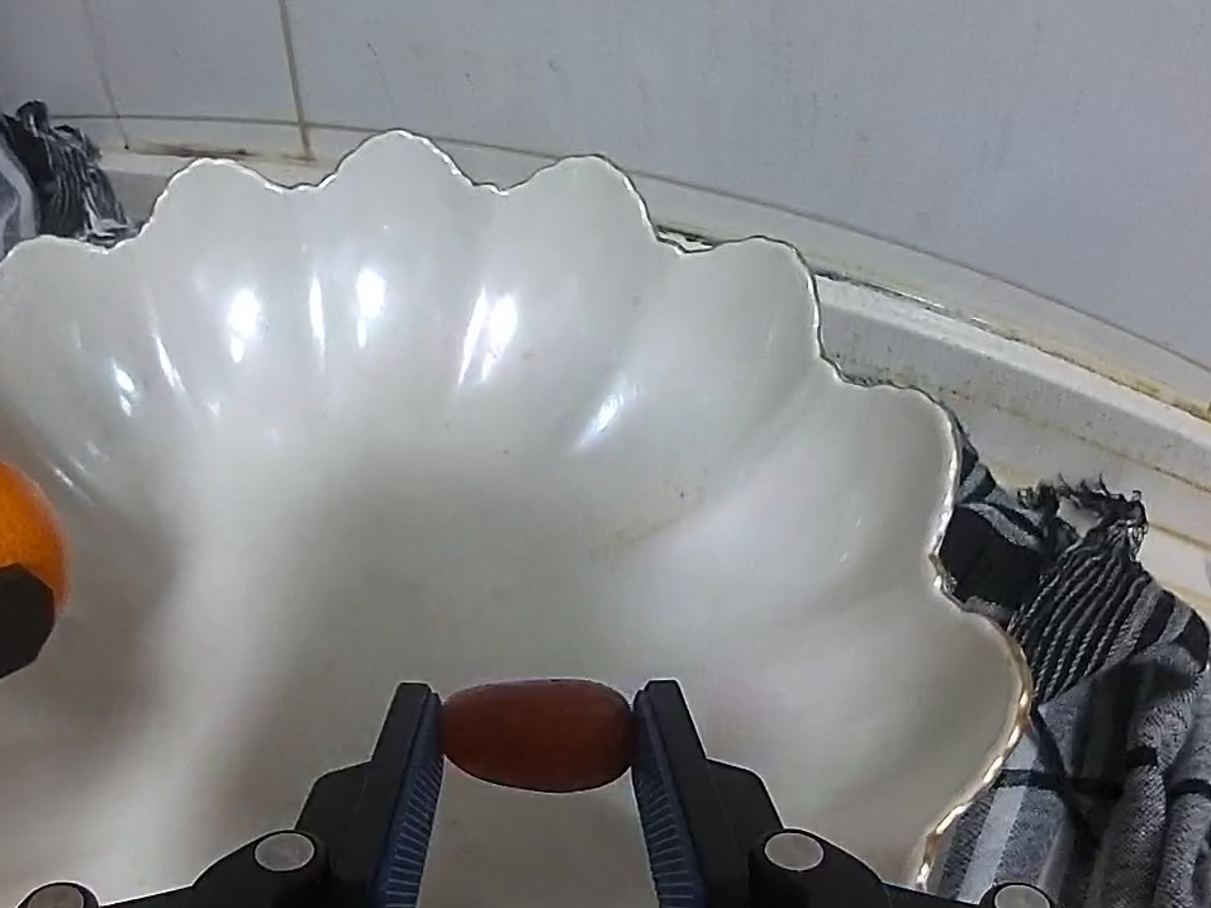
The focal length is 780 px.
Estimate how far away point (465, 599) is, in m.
0.201
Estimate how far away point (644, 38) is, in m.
0.196
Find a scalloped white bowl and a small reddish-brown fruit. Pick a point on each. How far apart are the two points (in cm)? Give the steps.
Scalloped white bowl: pixel (366, 431), depth: about 23.1 cm
Small reddish-brown fruit: pixel (521, 733), depth: about 11.4 cm
Offset in the image plane: about 7.3 cm
Depth offset = 23.1 - 11.4 = 11.7 cm
Straight-line distance = sqrt(offset in the image plane^2 + depth offset^2) = sqrt(7.3^2 + 11.7^2) = 13.8 cm
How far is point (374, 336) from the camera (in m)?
0.233
